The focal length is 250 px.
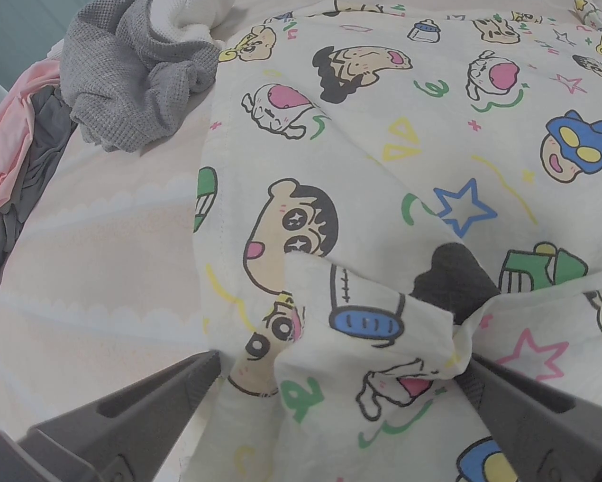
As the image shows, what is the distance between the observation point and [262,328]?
0.089 m

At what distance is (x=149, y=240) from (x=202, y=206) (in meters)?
0.046

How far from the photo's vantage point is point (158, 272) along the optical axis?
0.124 m

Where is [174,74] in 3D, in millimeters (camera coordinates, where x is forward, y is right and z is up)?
(144, -92, 115)

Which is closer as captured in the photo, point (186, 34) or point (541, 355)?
point (541, 355)

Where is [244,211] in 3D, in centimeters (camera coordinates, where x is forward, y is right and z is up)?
(11.2, -2.6, 1.3)

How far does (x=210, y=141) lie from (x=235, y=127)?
18mm

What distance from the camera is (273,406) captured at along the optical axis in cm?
7.8

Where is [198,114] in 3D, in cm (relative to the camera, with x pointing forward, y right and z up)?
(16.2, -7.7, 9.1)

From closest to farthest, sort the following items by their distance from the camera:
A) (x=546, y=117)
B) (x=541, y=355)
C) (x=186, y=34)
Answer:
(x=541, y=355), (x=546, y=117), (x=186, y=34)

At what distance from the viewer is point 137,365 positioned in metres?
0.109

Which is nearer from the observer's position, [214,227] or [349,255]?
[349,255]

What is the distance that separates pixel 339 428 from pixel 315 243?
6.6 cm

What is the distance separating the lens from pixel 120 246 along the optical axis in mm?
140

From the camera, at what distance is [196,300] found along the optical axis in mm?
111

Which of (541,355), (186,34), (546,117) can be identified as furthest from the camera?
(186,34)

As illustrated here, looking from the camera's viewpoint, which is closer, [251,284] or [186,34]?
[251,284]

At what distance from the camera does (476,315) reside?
67 millimetres

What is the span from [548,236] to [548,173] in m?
0.035

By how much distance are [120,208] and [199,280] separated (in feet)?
0.334

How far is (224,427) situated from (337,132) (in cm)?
13.0

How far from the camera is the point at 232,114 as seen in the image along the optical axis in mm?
140

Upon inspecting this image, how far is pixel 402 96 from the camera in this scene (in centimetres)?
10.9
